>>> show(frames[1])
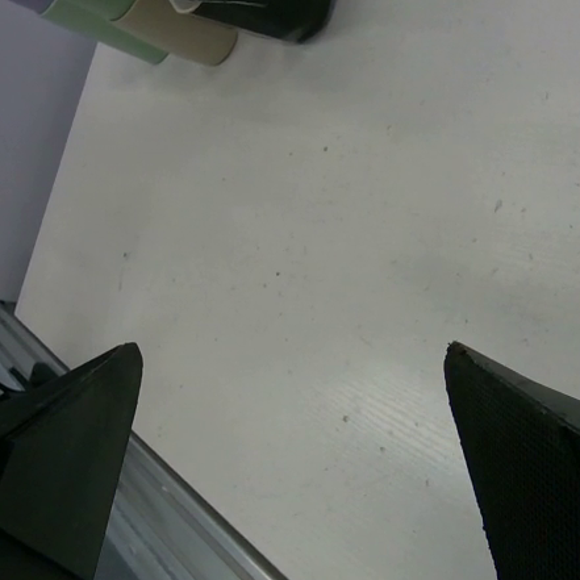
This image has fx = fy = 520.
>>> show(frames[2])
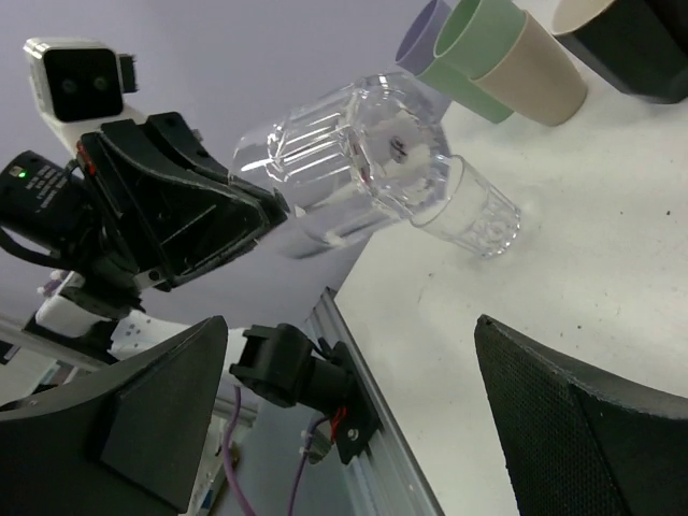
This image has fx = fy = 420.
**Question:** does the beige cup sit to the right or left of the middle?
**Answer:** right

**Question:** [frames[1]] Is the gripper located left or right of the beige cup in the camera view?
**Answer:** right

